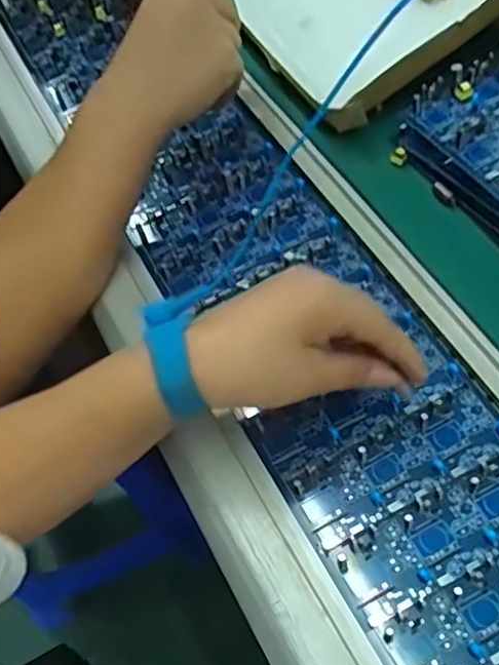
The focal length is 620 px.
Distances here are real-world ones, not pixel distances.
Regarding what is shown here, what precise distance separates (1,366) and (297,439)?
202 mm

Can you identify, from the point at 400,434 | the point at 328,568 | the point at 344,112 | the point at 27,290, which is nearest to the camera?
the point at 328,568

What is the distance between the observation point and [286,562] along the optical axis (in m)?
0.317

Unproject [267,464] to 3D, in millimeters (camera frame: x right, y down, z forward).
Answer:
(11, 83, 371)

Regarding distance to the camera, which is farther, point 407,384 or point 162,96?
point 162,96

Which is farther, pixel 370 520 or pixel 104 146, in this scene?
pixel 104 146

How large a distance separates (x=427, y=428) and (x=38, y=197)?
293 mm

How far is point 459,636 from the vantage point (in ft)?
0.954

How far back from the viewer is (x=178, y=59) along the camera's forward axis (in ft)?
1.469

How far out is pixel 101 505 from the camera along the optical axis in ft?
3.795

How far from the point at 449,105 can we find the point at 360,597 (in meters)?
0.347

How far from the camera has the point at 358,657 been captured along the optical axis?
11.18 inches

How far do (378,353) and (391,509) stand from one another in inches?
3.49

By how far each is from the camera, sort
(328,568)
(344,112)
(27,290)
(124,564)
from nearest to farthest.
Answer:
(328,568) < (27,290) < (344,112) < (124,564)

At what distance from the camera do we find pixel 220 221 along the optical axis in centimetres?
49.9

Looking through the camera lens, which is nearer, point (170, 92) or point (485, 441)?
point (485, 441)

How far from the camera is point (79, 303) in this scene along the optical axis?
1.477ft

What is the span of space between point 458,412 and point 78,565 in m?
0.758

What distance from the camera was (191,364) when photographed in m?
0.325

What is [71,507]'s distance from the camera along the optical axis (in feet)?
1.217

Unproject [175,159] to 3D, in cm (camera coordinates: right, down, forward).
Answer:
(-5.8, -13.0, 54.8)

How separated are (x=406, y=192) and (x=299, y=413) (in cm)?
19.9

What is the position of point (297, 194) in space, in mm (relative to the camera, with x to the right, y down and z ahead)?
(38, -96, 502)
